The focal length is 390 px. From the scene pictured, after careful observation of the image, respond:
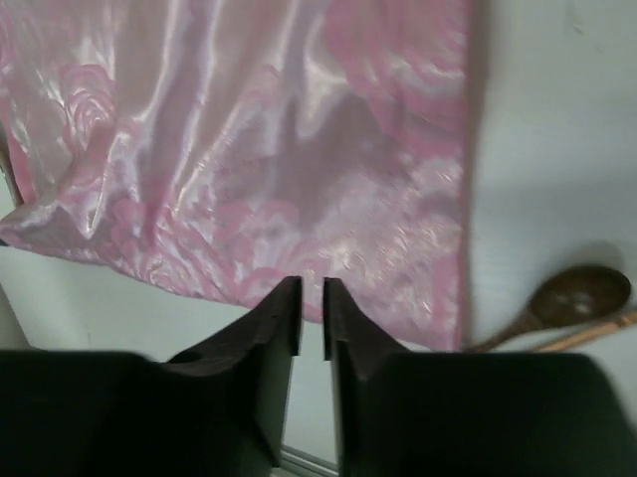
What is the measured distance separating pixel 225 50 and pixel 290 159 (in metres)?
0.084

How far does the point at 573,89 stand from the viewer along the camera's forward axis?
0.175 metres

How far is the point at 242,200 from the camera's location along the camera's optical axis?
11.20 inches

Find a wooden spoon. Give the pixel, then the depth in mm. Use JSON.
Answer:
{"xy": [572, 298], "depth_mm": 192}

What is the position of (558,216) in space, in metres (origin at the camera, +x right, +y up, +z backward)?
(0.117, 0.010, -0.196)

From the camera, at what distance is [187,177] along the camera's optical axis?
0.306 metres

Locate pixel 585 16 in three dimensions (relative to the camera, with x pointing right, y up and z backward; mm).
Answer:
(110, 93, -164)

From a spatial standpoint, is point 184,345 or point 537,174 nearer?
point 537,174

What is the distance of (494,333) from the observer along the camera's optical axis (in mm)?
236

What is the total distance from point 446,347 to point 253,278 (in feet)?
0.517

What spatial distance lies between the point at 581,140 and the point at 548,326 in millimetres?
97

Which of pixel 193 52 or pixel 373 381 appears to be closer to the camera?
pixel 373 381

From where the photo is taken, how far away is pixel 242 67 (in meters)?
0.248

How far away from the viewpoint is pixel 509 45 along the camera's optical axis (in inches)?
7.14

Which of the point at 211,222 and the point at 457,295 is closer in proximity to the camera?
the point at 457,295

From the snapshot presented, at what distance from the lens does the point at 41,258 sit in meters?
0.556

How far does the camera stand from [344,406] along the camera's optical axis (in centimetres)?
4.8

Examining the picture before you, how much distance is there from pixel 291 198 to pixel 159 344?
30.8 centimetres
